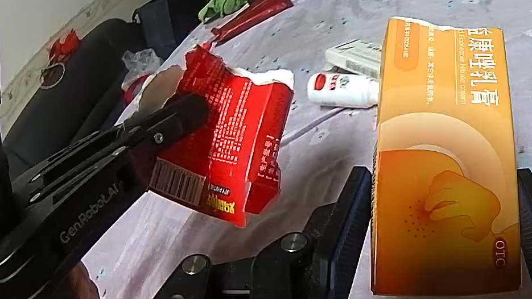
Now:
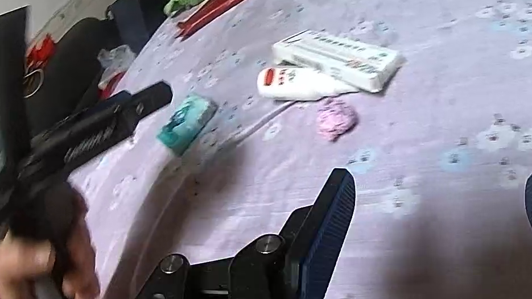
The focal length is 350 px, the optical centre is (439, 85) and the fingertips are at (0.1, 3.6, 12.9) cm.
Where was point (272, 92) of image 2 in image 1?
[323, 97]
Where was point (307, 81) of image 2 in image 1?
[360, 87]
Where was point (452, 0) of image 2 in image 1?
[500, 20]
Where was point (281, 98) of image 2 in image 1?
[330, 103]
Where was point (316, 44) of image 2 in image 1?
[369, 53]
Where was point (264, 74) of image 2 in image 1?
[314, 79]
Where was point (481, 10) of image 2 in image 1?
[530, 29]
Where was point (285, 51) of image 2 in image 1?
[339, 57]
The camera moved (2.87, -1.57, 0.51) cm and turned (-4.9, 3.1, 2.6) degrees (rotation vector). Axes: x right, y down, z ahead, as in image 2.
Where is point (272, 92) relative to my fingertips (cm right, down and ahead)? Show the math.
Same point in image 1: (323, 97)
Lens distortion: too large to triangulate
Depth by eye ~ 28.7 cm
Right of the camera ~ -14.8 cm
Down from the camera ~ 0.6 cm
Offset = (right, down, depth) - fingertips = (-14.8, 0.6, 28.7) - (0.1, 3.6, 12.9) = (-14.9, -3.0, 15.8) cm
Is that point where the fingertips would close? no
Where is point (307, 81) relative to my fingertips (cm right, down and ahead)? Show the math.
Same point in image 1: (360, 87)
Lens distortion: too large to triangulate
Depth by eye ~ 28.1 cm
Right of the camera ~ -11.1 cm
Down from the camera ~ -0.4 cm
Offset = (right, down, depth) - fingertips = (-11.1, -0.4, 28.1) - (0.1, 3.6, 12.9) = (-11.2, -4.0, 15.2) cm
Is that point where the fingertips would close? no
